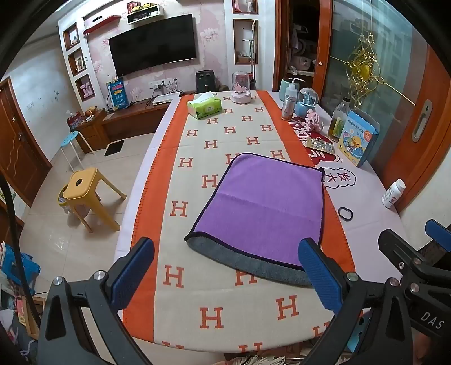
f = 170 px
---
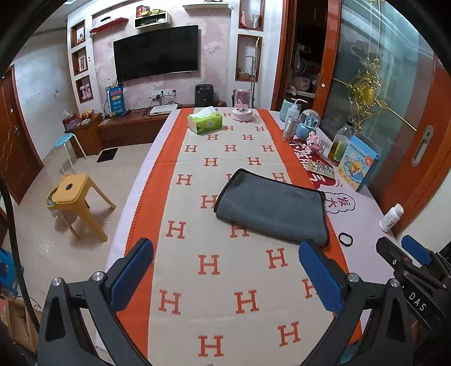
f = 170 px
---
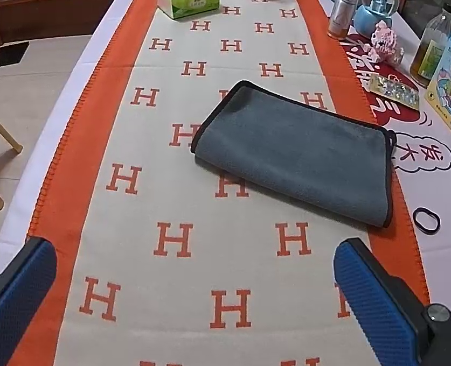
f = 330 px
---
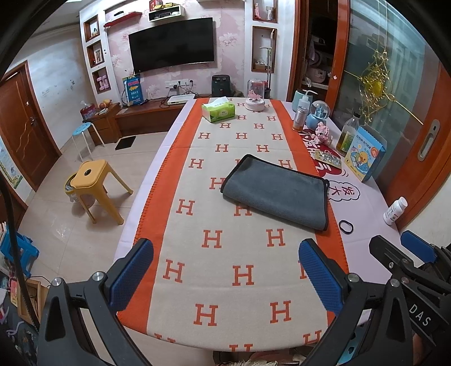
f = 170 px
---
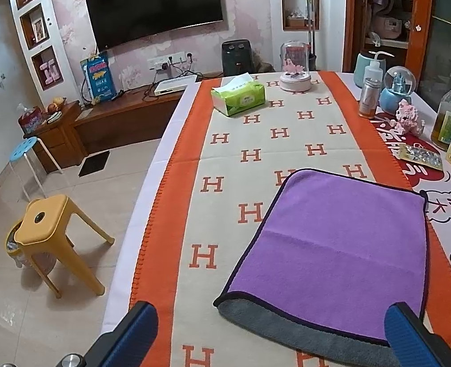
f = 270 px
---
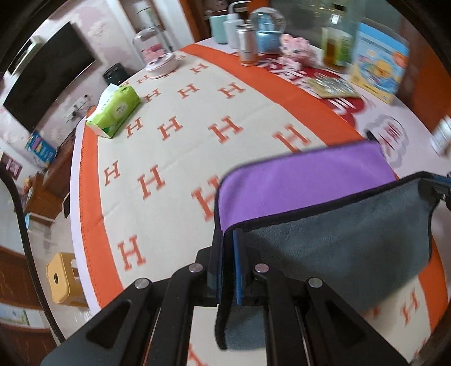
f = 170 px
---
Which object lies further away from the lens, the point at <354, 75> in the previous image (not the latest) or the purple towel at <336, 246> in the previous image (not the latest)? The point at <354, 75> in the previous image (not the latest)
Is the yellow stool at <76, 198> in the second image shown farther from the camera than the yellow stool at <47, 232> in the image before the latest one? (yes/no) No
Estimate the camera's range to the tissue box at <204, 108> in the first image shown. 70.3 centimetres
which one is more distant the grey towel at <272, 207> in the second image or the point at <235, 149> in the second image The point at <235, 149> in the second image
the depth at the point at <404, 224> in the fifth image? 40.2 centimetres
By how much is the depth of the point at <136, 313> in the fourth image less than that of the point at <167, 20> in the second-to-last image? 162.8 centimetres
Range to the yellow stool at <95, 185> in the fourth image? 95.9 centimetres
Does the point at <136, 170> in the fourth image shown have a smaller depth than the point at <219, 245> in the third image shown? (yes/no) No
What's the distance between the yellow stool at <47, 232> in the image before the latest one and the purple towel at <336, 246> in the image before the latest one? 115.5 centimetres
